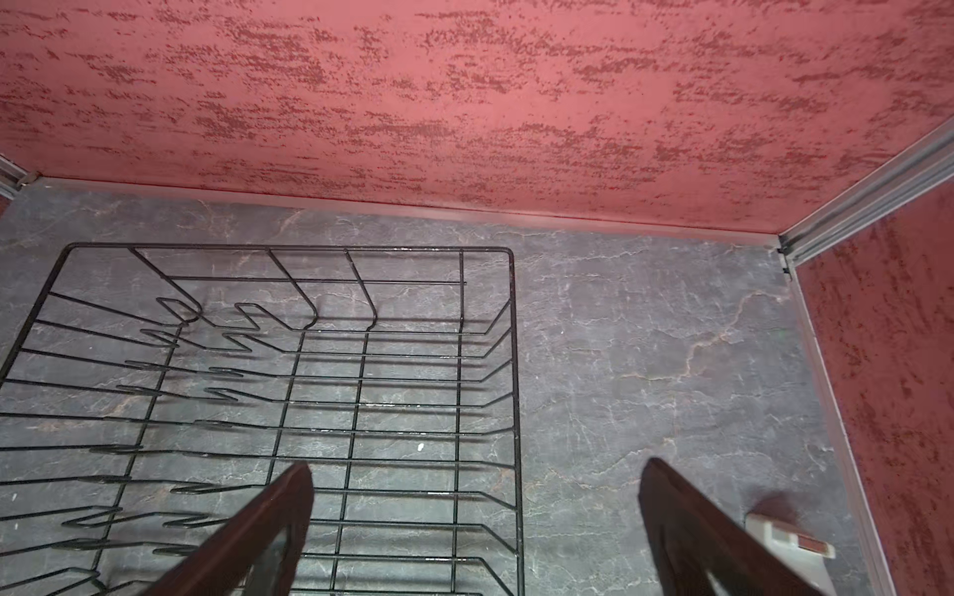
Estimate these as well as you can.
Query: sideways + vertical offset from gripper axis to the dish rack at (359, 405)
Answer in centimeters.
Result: 12.9 centimeters to the left / 18.8 centimeters down
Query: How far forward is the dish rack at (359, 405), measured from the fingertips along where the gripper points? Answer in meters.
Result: 0.220 meters
